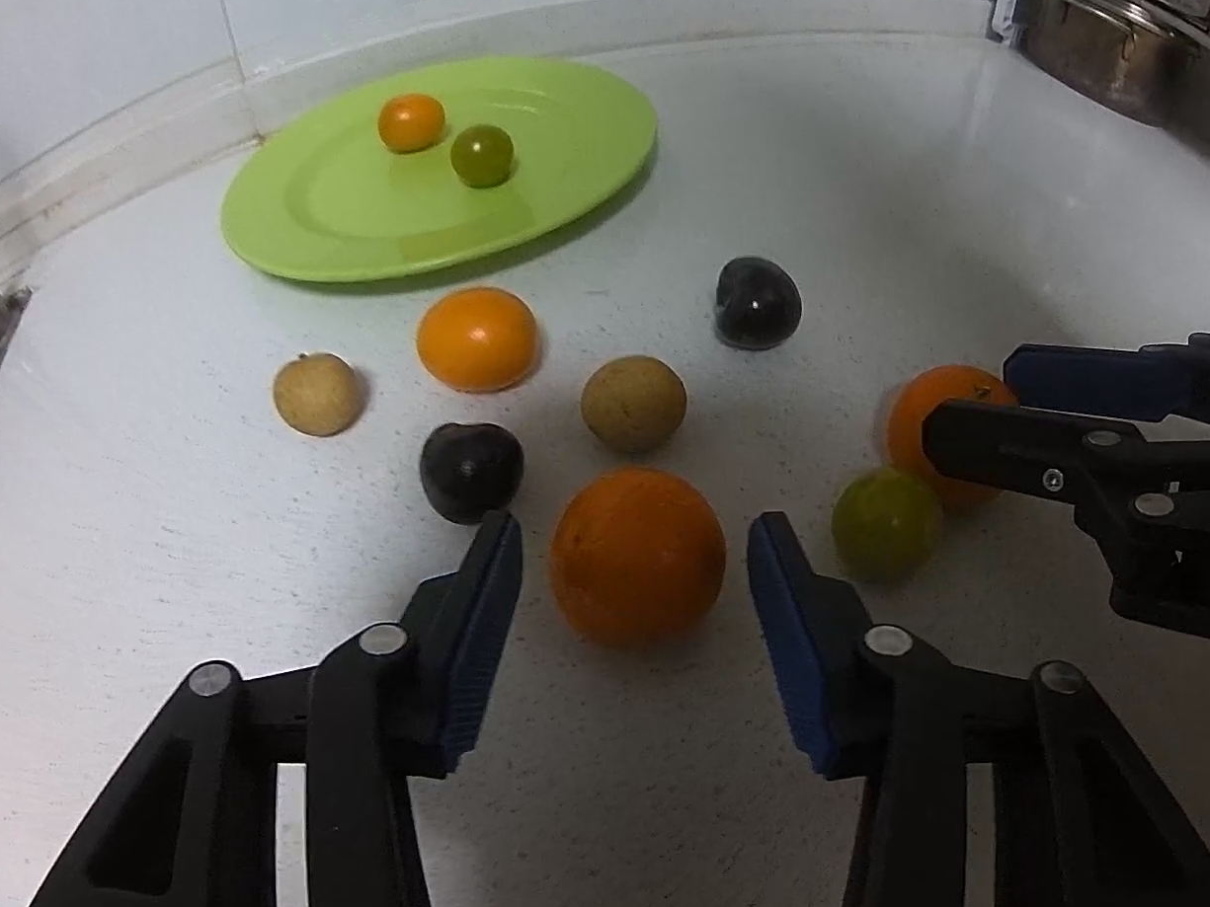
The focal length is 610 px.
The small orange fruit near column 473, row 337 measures 36 millimeters across.
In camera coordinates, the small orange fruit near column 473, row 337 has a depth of 168 millimeters.
